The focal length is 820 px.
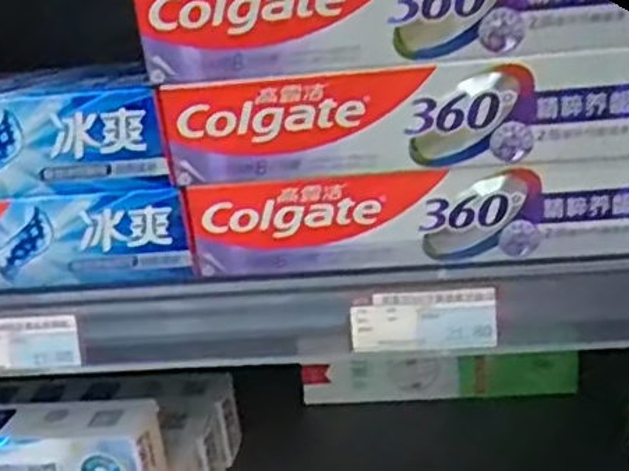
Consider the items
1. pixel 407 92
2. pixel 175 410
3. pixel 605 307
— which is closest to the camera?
pixel 407 92

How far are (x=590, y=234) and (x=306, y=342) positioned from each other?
159 mm

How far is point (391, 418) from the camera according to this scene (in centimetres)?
73.7

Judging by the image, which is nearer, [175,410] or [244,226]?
[244,226]

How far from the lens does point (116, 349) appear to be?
0.457 meters

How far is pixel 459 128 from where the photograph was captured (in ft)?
1.265

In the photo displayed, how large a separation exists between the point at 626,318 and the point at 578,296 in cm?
2.8

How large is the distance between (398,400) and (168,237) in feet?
1.205

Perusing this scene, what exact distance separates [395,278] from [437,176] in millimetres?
58

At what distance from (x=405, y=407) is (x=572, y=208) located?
1.210 ft

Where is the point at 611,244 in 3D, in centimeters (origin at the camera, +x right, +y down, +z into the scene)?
(15.2, 0.5, 41.7)

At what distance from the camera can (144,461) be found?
50.9cm

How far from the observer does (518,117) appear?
0.387 m

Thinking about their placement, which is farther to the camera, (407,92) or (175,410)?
(175,410)

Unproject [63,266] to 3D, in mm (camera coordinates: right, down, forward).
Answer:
(-135, 17, 446)

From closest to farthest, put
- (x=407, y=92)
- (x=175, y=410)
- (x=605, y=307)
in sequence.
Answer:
(x=407, y=92), (x=605, y=307), (x=175, y=410)

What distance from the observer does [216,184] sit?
0.418 meters

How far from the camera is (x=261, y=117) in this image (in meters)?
0.400

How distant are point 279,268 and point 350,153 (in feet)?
0.240

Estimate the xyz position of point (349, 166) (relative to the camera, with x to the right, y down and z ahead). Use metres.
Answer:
(0.017, -0.034, 0.409)

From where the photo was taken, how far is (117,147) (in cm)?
41.5

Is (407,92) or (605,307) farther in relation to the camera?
(605,307)

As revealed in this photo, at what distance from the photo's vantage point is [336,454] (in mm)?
764
